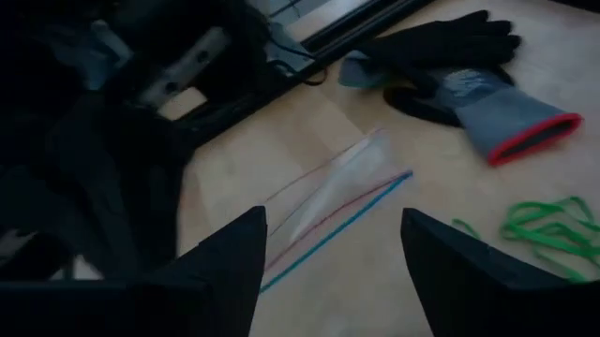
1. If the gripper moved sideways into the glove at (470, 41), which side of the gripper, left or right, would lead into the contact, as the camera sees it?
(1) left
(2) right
(2)
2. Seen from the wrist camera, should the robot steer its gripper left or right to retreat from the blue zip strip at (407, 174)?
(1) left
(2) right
(1)
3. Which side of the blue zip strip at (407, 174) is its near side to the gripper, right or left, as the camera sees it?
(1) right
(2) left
(2)
